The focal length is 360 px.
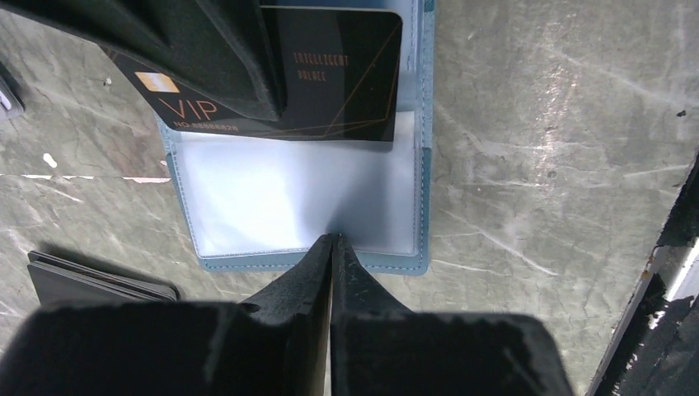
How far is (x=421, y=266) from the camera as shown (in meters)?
0.15

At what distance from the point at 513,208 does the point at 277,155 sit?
9.1 cm

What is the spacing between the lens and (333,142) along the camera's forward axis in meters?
0.13

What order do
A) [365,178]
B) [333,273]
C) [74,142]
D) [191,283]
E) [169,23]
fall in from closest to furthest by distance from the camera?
[169,23]
[333,273]
[365,178]
[74,142]
[191,283]

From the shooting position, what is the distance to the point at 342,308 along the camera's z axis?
74mm

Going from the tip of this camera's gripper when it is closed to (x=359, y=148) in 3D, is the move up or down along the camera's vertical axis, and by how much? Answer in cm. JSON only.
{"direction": "up", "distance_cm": 3.6}

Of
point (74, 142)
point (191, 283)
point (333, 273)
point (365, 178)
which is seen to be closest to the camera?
point (333, 273)

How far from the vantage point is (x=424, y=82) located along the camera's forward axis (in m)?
0.11

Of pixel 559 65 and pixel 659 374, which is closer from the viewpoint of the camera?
pixel 559 65

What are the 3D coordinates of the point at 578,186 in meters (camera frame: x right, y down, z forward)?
(0.080, -0.005, 0.123)

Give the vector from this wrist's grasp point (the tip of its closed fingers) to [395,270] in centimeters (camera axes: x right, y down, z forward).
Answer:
(2.6, 1.2, 0.0)

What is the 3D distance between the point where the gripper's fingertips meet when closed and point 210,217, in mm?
53

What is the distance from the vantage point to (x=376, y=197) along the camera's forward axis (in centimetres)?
13.7

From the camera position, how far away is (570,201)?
127 mm

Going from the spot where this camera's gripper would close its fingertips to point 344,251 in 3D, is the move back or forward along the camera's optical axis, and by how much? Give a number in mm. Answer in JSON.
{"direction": "back", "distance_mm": 31}

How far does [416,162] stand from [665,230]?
0.09 m

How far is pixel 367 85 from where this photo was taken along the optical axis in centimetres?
10.4

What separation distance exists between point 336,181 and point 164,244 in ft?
0.34

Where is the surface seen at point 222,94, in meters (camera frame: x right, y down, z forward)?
(-0.036, -0.030, 0.100)

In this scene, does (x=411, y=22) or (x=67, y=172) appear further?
(x=67, y=172)

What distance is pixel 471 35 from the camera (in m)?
0.11

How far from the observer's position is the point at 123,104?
0.462 ft

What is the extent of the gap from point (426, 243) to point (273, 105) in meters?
0.08

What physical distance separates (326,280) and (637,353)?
0.15 meters

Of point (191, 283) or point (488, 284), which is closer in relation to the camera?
point (488, 284)

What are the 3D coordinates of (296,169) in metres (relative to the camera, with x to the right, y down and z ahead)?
(-0.020, -0.012, 0.137)

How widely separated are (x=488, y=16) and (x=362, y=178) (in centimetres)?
6.6
